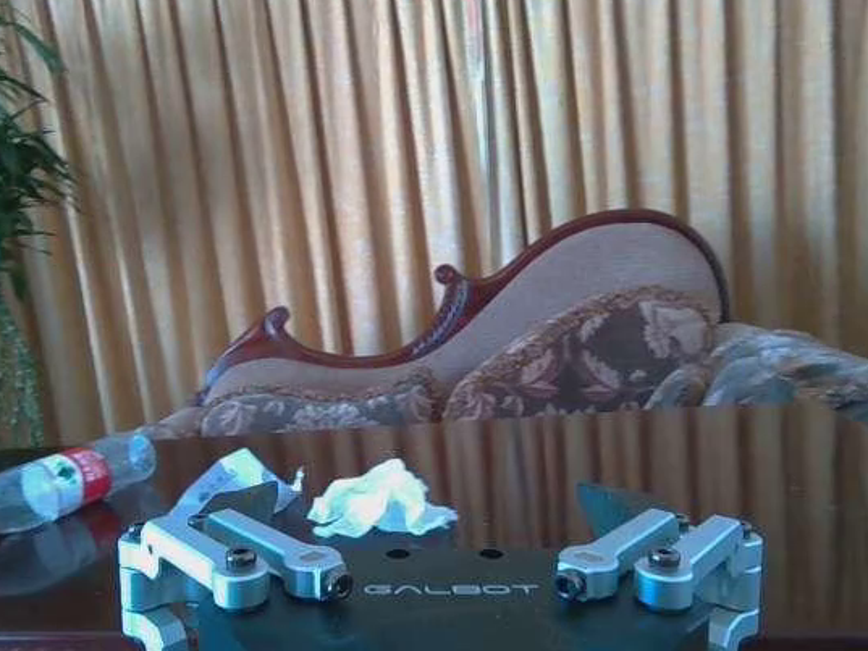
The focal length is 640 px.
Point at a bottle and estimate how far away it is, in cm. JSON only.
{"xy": [26, 496], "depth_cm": 59.6}
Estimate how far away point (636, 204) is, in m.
2.339
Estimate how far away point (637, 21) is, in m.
2.282
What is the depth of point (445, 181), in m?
2.417
